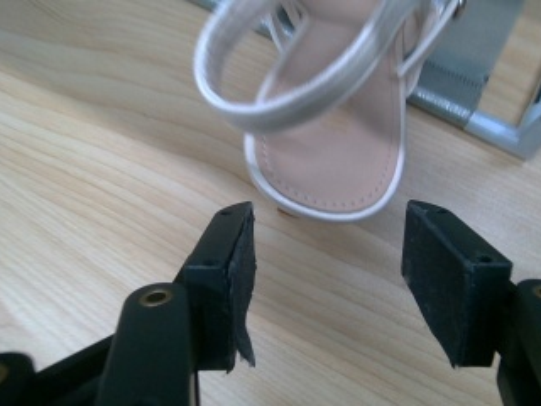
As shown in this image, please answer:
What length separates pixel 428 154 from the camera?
179 millimetres

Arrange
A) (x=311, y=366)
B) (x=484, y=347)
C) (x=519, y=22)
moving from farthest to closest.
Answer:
1. (x=519, y=22)
2. (x=311, y=366)
3. (x=484, y=347)

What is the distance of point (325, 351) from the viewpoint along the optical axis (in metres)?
0.155

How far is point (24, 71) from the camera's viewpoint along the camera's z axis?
0.687 ft

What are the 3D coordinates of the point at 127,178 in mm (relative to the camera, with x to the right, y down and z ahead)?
(-70, -12, 186)

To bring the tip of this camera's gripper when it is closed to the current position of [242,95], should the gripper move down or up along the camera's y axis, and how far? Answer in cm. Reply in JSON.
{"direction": "up", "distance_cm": 6.3}

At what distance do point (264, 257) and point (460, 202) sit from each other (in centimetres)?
9.8

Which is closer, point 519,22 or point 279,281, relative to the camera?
point 279,281

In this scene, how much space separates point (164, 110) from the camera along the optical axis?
0.644 feet

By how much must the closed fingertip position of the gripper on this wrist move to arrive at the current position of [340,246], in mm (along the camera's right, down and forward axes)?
(15, 13, 57)

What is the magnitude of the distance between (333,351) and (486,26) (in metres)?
0.194

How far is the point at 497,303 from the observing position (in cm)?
6.9

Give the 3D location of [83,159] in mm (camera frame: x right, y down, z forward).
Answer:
(-93, -22, 191)

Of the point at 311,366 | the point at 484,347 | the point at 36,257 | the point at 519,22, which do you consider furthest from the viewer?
the point at 519,22

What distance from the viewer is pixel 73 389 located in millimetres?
64

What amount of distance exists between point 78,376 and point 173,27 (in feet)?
0.646

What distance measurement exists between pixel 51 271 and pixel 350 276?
13.6 cm

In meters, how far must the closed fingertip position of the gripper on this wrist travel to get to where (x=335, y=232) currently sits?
0.061

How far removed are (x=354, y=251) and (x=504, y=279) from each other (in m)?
0.101

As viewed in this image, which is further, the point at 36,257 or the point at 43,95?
the point at 43,95

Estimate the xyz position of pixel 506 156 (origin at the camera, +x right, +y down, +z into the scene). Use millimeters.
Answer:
(119, -23, 175)

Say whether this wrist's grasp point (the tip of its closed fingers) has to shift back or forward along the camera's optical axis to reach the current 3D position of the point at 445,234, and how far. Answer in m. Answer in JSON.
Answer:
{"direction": "back", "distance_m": 0.032}

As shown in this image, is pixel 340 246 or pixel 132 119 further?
pixel 132 119

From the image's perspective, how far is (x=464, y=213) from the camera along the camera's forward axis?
0.169 metres

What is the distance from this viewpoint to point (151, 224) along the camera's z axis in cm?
17.8

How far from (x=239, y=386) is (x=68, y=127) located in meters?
0.153

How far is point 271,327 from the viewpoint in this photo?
16.0 centimetres
